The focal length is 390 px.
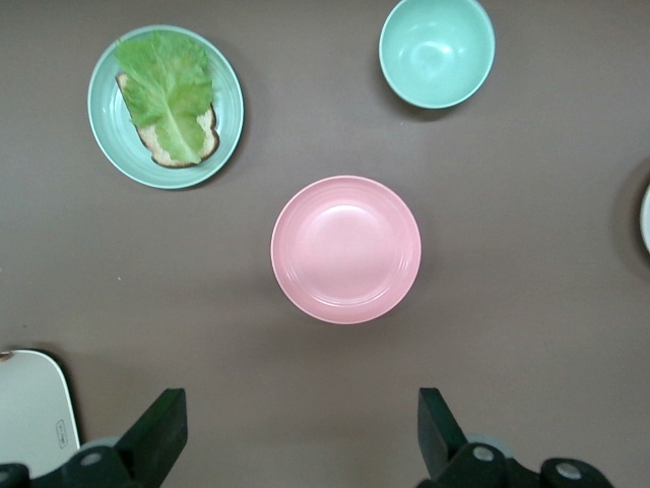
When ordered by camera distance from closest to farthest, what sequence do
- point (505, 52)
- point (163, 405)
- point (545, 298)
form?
point (163, 405)
point (505, 52)
point (545, 298)

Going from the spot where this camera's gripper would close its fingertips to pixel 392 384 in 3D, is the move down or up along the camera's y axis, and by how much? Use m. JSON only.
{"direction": "down", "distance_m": 0.134}

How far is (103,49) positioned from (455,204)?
51.2cm

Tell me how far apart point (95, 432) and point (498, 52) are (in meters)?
0.779

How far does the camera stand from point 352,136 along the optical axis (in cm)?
52.3

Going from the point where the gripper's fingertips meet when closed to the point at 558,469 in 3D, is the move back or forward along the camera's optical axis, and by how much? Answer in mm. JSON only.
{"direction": "back", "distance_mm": 68}

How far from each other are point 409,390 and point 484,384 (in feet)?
0.354

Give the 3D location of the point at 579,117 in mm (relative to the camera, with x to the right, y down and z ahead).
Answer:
(331, -172, 514)

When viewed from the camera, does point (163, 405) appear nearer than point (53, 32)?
Yes

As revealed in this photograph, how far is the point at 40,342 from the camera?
56.7cm

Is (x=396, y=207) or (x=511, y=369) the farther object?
(x=511, y=369)

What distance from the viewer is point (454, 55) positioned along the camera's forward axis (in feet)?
1.628

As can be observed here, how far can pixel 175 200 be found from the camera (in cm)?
53.8

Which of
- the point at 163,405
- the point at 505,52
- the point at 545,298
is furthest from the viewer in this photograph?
the point at 545,298

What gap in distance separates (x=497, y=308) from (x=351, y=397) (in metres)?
0.241

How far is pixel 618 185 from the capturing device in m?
0.524

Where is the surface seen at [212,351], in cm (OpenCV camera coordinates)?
(-16.6, 14.8, 56.4)

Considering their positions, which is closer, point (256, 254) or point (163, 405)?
point (163, 405)

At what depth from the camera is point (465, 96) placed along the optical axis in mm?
466

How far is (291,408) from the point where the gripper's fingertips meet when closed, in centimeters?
44.4

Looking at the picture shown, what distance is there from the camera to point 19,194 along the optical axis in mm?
540

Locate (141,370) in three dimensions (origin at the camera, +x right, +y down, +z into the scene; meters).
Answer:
(-0.272, 0.178, 0.569)

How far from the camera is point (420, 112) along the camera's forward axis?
0.517 meters

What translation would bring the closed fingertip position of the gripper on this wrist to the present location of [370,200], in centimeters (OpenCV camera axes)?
(6.6, -12.6, 36.2)

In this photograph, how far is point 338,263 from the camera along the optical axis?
542 mm

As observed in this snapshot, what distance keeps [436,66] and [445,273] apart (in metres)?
0.273

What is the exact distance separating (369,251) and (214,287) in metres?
0.221
